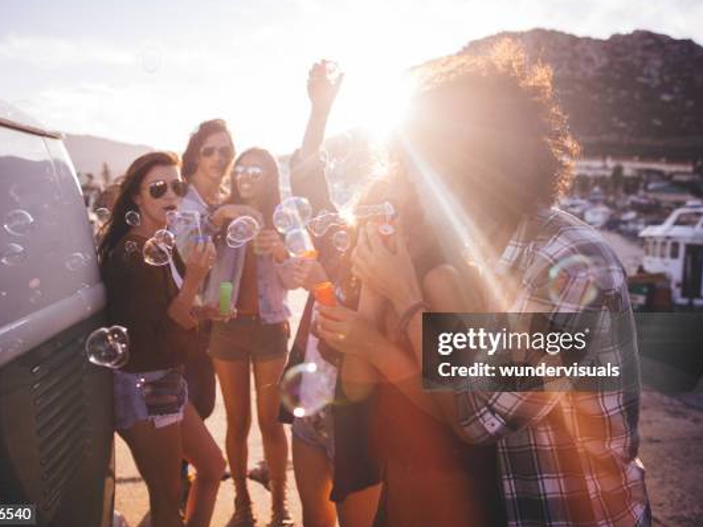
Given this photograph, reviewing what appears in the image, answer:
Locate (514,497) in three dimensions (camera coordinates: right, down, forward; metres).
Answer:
(0.45, 0.65, 1.32)

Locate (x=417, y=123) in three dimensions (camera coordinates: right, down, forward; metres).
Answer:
(0.20, -0.42, 1.44)

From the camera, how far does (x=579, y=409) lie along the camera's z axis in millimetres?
1248

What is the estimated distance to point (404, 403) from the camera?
1.46m

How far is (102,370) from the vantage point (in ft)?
5.82

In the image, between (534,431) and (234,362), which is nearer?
(534,431)

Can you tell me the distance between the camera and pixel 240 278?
3019 millimetres

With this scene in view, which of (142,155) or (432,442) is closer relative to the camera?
(432,442)

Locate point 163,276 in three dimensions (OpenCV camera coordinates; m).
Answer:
(-0.84, 0.06, 2.14)

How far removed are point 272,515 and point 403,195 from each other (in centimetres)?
228

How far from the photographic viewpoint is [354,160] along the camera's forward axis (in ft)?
7.33

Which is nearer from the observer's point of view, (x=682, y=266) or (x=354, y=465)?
(x=354, y=465)

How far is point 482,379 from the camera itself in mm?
1241

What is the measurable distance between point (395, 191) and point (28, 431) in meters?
1.21

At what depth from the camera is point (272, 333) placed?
2948mm

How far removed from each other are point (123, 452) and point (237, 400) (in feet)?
5.56

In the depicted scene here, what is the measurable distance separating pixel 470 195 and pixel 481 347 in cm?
44

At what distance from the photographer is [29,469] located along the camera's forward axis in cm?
120

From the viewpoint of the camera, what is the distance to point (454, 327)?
4.35ft

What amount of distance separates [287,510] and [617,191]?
216 feet

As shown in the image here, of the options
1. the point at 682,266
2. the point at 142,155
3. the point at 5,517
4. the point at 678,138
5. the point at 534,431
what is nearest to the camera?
the point at 5,517

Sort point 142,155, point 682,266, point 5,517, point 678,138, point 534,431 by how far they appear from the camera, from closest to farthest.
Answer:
point 5,517
point 534,431
point 142,155
point 682,266
point 678,138

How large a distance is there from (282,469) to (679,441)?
144 inches
